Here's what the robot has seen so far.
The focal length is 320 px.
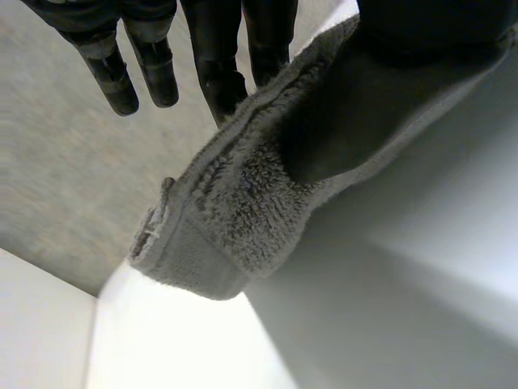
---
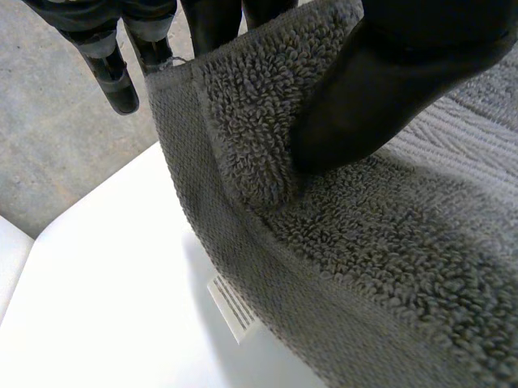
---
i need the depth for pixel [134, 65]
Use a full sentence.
The scene depth at pixel [134, 65] is 512 millimetres.
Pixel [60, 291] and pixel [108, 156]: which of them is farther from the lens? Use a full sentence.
Depth comparison of pixel [60, 291] and pixel [108, 156]: the farther is pixel [108, 156].
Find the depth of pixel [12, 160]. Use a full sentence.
Looking through the camera, pixel [12, 160] is about 489 millimetres away.
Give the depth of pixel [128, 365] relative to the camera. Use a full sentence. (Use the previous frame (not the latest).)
Measured from the camera, pixel [128, 365] is 378 millimetres away.
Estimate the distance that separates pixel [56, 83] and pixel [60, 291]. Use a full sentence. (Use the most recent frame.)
distance from pixel [56, 83] to pixel [60, 291] is roughly 327 millimetres
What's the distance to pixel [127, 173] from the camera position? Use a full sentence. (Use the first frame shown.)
The z-distance from the camera to pixel [127, 173] is 656 millimetres.
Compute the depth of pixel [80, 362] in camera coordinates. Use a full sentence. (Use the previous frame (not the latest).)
Along the camera's viewing axis, pixel [80, 362] is 474 millimetres out.
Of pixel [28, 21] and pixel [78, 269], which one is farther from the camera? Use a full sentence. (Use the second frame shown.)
Of pixel [78, 269] and pixel [28, 21], the camera is farther from pixel [28, 21].
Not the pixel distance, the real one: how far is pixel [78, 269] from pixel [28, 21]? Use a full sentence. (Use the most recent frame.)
Between pixel [78, 269] and pixel [28, 21], the distance is 364 millimetres.
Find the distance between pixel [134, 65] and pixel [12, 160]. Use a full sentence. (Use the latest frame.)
In the real scene, pixel [134, 65] and pixel [12, 160] are separated by 238 millimetres, point to point.
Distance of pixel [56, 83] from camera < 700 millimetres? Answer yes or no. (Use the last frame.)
yes
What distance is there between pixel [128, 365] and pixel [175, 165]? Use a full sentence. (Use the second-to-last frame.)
As the crow flies, pixel [128, 365] to pixel [175, 165] is 415 millimetres.
